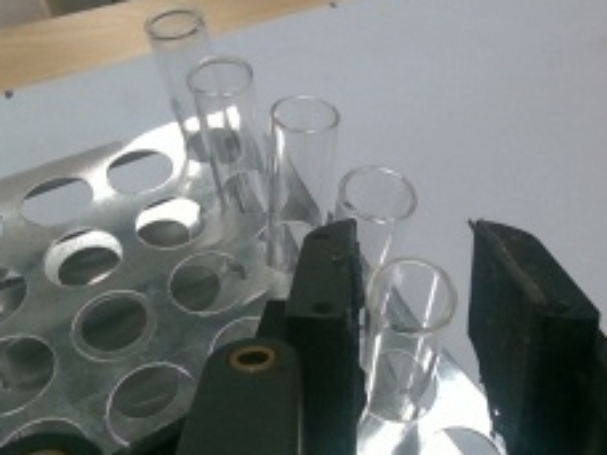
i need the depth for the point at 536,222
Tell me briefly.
Seen from the camera, the point at 536,222 lies at a depth of 25.7 cm.

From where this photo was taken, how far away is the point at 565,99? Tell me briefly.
The camera sees the point at 565,99 at a depth of 31.8 cm.

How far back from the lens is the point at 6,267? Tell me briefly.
The point at 6,267 appears at a camera distance of 14.8 cm.

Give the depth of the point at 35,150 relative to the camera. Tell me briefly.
The distance between the lens and the point at 35,150 is 29.1 cm.

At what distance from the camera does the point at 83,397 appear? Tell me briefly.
Seen from the camera, the point at 83,397 lies at a depth of 12.5 cm.

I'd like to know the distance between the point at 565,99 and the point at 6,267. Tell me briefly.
The distance separating the point at 565,99 and the point at 6,267 is roughly 29.1 cm.

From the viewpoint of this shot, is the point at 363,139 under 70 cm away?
yep

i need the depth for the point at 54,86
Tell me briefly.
The distance from the camera to the point at 54,86 is 32.5 cm.

